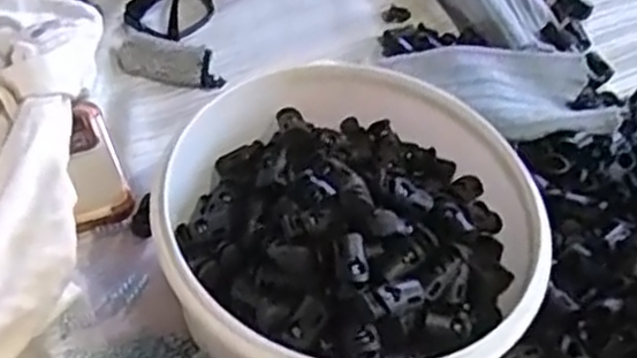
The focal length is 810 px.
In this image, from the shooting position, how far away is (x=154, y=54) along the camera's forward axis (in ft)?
1.561

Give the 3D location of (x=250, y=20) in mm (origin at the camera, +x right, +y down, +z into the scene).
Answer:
(-44, -104, 525)

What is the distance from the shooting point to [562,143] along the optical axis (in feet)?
1.456

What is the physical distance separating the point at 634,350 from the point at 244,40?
284mm

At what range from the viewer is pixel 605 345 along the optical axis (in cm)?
36.8

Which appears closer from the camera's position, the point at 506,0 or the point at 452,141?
the point at 452,141

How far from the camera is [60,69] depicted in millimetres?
409

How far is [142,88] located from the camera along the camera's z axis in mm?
471

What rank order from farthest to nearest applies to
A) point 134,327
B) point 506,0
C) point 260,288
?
1. point 506,0
2. point 134,327
3. point 260,288

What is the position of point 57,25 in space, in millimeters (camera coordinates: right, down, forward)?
(-142, -83, 425)

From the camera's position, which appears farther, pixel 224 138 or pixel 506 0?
pixel 506 0

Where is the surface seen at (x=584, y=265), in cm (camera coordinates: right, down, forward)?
(12.1, 3.9, 39.5)

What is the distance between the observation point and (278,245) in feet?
1.109

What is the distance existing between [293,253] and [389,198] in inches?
1.97

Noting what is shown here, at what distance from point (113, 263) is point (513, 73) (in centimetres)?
24.5

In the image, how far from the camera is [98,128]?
0.433 m

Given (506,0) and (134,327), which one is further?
(506,0)

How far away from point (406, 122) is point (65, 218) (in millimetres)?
172

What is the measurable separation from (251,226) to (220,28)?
0.659 ft

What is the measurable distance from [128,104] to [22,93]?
0.070m

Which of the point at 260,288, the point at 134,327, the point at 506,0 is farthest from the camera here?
the point at 506,0

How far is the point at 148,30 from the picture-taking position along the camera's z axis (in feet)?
1.628

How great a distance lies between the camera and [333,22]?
1.756 ft
